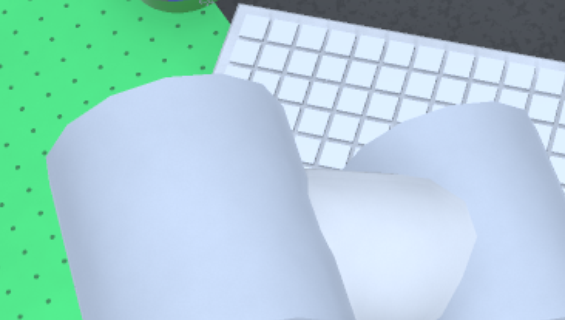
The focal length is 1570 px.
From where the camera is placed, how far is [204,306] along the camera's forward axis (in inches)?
22.51

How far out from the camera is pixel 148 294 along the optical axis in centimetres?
58.1

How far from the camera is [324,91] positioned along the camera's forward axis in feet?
3.143

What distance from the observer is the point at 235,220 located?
0.590 metres

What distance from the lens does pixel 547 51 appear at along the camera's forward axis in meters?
0.963

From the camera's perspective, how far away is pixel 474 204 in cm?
67.8
